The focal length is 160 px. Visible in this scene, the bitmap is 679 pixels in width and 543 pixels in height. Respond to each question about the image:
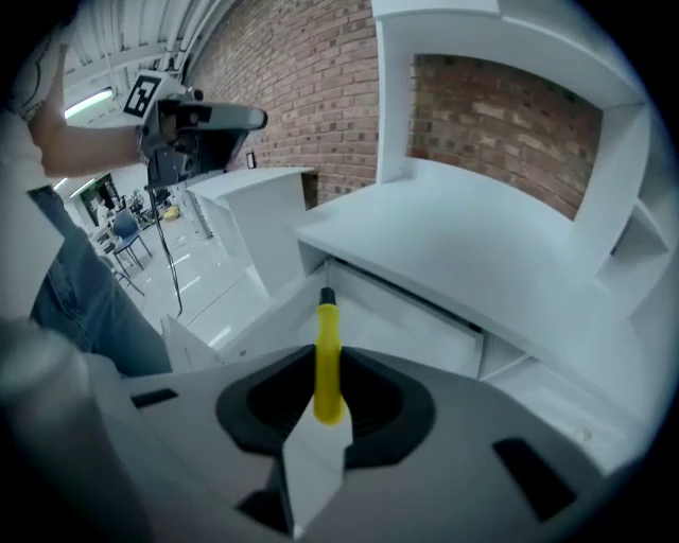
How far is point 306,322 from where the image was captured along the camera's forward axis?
1.105 feet

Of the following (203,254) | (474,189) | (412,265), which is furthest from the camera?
(203,254)

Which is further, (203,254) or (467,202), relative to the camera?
(203,254)

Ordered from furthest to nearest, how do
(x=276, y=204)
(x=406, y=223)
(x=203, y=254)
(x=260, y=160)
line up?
(x=203, y=254), (x=260, y=160), (x=276, y=204), (x=406, y=223)

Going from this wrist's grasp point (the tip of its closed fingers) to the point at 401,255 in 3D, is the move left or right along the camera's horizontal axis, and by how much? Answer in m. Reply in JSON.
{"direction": "right", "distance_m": 0.088}

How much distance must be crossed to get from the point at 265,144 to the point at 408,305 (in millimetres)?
1480

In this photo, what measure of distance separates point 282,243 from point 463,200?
0.93m

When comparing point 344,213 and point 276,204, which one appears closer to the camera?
point 344,213

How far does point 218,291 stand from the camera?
1.16 meters

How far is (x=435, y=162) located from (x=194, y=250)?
2.42 m

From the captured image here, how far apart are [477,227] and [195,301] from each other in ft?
5.52

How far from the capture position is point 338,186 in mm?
897

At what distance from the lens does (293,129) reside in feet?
2.68

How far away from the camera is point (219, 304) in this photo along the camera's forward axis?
1.07m

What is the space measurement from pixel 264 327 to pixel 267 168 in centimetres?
137.5

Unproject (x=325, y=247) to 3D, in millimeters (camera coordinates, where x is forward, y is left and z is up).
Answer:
(211, 12, 31)

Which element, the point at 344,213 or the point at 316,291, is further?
the point at 316,291

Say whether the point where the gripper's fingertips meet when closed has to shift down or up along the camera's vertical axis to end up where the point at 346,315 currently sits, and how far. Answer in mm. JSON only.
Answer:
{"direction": "down", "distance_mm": 46}

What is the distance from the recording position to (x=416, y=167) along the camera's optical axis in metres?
0.52

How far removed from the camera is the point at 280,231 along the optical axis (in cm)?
93.7

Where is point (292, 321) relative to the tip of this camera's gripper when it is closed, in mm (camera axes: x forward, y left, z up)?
(211, 80, -53)

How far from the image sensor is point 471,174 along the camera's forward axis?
0.41 metres

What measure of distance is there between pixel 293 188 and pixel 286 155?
376 mm

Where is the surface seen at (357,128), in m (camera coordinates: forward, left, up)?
(0.625, -0.110, 0.690)

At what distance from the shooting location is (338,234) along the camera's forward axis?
0.22m

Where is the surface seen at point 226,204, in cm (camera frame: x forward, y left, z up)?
(63.1, 49.8, 30.9)

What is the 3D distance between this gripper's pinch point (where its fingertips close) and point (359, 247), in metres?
0.13
